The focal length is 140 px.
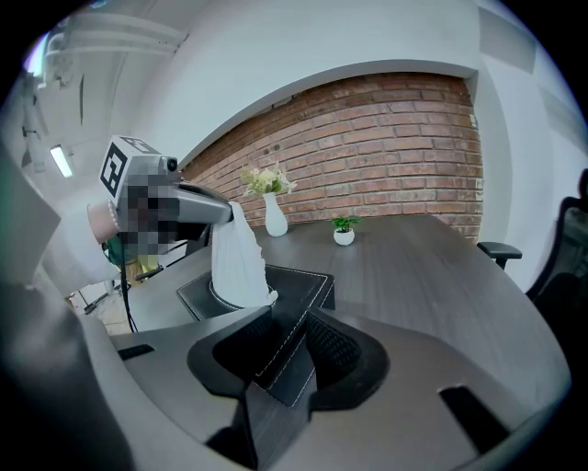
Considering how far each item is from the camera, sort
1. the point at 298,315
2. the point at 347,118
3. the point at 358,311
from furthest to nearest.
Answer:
the point at 347,118 → the point at 358,311 → the point at 298,315

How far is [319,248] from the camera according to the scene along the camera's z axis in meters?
0.444

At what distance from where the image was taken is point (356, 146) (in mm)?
540

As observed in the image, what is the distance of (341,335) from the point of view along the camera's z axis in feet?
0.205

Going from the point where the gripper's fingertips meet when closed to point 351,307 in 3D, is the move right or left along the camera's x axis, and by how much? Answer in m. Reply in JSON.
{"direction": "right", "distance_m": 0.109}

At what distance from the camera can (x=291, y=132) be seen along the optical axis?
2.053ft

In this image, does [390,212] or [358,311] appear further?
[390,212]

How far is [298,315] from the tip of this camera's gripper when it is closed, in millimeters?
30

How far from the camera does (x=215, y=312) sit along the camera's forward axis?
13.8 centimetres

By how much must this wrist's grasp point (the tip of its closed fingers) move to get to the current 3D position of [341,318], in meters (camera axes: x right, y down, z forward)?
(0.038, -0.003, -0.030)

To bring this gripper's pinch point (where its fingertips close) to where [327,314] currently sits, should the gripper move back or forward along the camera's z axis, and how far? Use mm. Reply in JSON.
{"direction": "back", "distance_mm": 21}

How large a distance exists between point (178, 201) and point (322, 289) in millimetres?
185

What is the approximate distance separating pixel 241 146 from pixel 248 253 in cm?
91.5

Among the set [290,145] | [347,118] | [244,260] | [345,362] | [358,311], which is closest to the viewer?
[345,362]

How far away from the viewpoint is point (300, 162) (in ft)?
2.216

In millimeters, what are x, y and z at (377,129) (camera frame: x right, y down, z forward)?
(387, -494, 469)

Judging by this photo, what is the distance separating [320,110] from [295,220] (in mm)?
605

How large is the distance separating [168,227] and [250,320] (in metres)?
0.178

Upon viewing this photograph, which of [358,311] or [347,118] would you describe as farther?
[347,118]

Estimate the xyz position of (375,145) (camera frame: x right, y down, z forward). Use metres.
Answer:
(0.381, -0.423, 0.504)

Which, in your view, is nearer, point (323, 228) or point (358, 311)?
point (358, 311)

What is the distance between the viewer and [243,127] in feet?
2.325

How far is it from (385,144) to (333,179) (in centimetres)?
29.9

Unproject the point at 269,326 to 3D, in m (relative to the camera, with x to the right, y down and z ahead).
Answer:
(-0.017, 0.070, 0.100)

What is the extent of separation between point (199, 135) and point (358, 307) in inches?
47.01

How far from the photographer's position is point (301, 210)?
78.1 cm

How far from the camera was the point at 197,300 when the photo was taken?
0.156m
